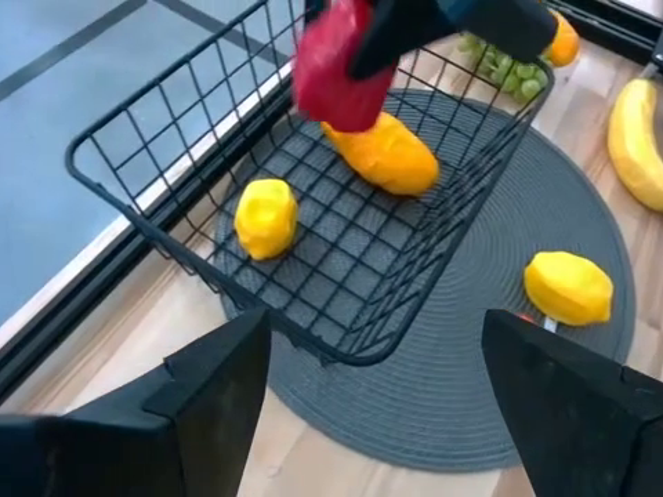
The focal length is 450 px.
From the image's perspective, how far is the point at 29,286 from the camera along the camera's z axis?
1230 mm

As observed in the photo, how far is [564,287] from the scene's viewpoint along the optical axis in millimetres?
348

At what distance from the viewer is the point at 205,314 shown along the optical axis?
1.149 ft

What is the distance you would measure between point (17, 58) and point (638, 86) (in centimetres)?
193.2

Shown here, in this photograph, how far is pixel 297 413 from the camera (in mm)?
320

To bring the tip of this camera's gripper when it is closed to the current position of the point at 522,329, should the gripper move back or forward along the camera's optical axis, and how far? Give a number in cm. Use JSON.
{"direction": "back", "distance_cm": 2.0}

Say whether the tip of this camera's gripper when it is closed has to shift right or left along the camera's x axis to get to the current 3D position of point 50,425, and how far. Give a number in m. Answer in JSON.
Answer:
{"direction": "left", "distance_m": 0.037}

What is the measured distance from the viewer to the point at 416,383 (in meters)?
0.335

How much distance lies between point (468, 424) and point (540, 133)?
32.1 cm

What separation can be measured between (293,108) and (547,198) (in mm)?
269

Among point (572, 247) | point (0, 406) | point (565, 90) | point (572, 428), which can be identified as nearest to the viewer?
point (572, 428)

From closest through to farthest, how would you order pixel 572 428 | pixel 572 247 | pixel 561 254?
pixel 572 428, pixel 561 254, pixel 572 247

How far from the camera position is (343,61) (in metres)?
0.245

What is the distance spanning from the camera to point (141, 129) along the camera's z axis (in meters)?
1.495

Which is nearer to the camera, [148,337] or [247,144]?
[148,337]

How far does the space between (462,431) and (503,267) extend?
14.6cm

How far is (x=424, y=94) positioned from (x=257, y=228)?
0.851 feet

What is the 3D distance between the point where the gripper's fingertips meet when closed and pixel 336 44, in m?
0.186

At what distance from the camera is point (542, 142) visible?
46.7cm

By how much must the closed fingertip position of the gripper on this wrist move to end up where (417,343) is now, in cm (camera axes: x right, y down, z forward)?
(5.4, 5.5, 24.1)

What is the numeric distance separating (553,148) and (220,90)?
1.347 meters

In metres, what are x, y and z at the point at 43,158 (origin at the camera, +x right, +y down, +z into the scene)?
(-0.912, -0.286, 1.436)

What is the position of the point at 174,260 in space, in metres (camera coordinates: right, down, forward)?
(-0.125, 0.009, 0.359)

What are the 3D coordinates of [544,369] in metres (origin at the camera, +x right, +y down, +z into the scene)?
(0.038, 0.022, 0.079)

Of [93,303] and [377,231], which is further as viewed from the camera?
[377,231]

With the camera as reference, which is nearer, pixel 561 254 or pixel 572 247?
pixel 561 254

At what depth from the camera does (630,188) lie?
0.441 meters
